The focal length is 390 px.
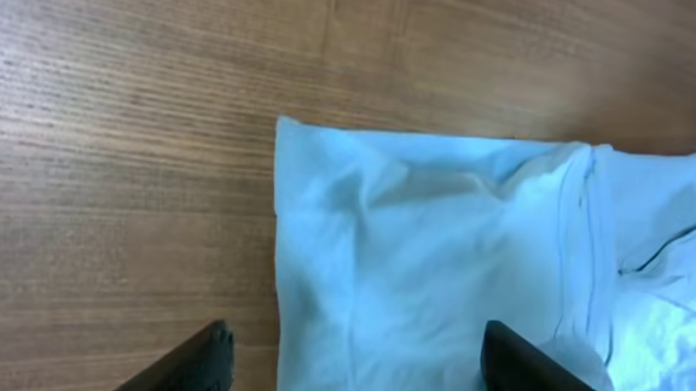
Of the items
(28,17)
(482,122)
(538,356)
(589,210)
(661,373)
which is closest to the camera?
(538,356)

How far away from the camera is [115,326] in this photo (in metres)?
0.176

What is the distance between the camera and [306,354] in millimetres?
201

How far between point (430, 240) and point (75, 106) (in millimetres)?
172

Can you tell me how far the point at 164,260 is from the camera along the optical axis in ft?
0.585

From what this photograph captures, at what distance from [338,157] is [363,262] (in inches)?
2.16

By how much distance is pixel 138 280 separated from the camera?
176 millimetres

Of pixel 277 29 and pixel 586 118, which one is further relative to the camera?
pixel 586 118

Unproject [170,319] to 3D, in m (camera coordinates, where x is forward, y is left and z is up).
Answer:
(0.182, 0.082, -0.057)

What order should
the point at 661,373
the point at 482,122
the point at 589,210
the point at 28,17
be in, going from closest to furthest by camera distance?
the point at 28,17 → the point at 482,122 → the point at 589,210 → the point at 661,373

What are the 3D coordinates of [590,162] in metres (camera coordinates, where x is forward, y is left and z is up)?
(0.242, -0.154, 0.021)

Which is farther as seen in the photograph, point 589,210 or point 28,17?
point 589,210

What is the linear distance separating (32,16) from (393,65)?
150 millimetres

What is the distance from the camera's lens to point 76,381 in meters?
0.174

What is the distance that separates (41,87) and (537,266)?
26.3 cm

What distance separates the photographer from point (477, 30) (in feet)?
0.691

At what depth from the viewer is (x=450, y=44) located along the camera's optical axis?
206 millimetres

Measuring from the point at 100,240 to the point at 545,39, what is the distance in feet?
0.829

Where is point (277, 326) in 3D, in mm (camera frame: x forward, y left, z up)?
(199, 36, -66)

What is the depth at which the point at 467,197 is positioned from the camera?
8.31 inches

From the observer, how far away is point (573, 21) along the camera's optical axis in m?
0.229

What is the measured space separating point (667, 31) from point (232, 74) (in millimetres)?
280

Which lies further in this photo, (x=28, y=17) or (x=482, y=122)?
(x=482, y=122)
